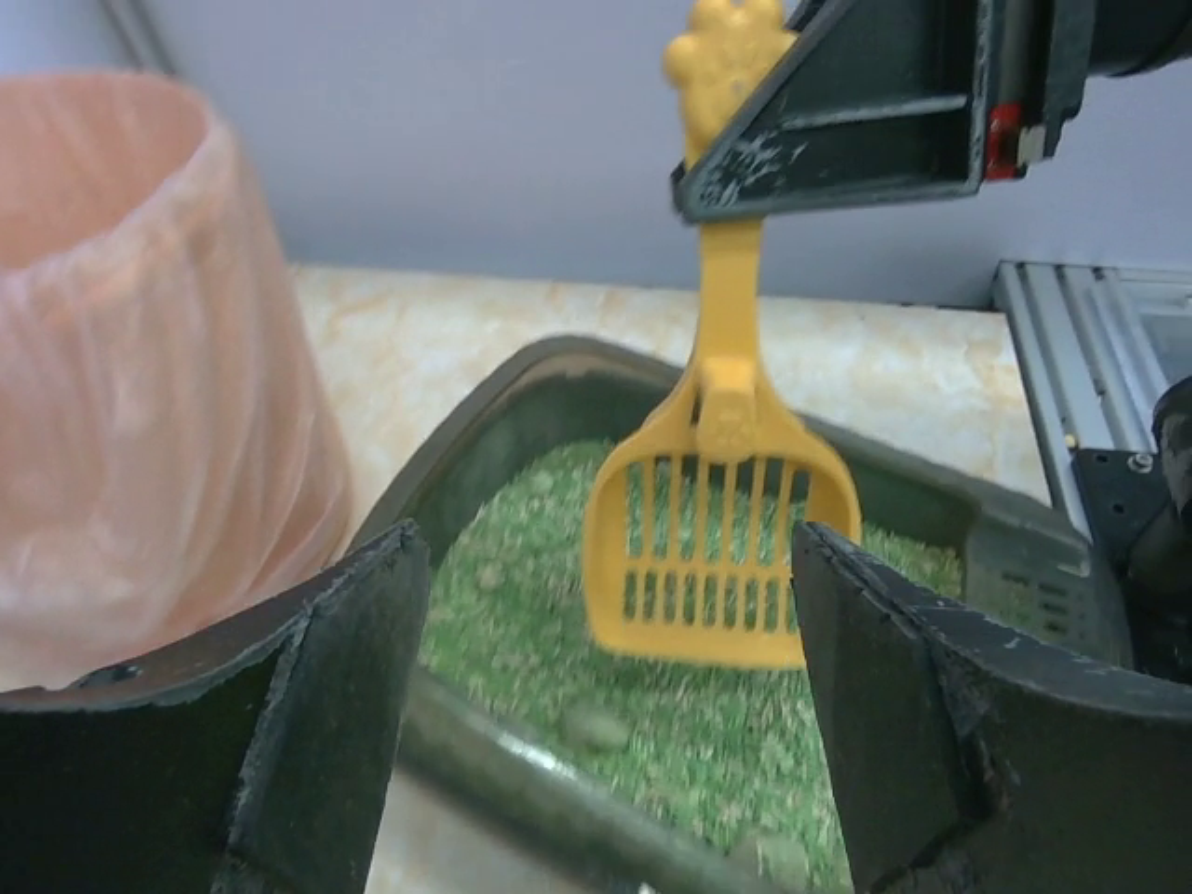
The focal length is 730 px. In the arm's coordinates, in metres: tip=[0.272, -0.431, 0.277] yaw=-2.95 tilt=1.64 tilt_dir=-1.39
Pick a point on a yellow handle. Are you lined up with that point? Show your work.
Yellow handle: pixel (734, 41)
Where the gripper would land if it went straight down: (663, 809)
Error right in the image: about 0.040 m
Error up in the image: about 0.127 m
Image right, in the arm's axes = (cos(yaw), sin(yaw)) = (cos(-2.95), sin(-2.95)) = (-0.982, -0.190)
Image up, in the arm's axes = (-sin(yaw), cos(yaw)) = (0.190, -0.982)
Move = error right * image right + error up * image up = 0.040 * (-0.982, -0.190) + 0.127 * (0.190, -0.982) = (-0.015, -0.132) m
New position = tip + move = (0.272, -0.431) + (-0.015, -0.132) = (0.257, -0.563) m
Length of the move = sqrt((-0.015)^2 + (-0.132)^2) = 0.133 m
Lined up (within 0.02 m)? 0.133 >= 0.02, so no
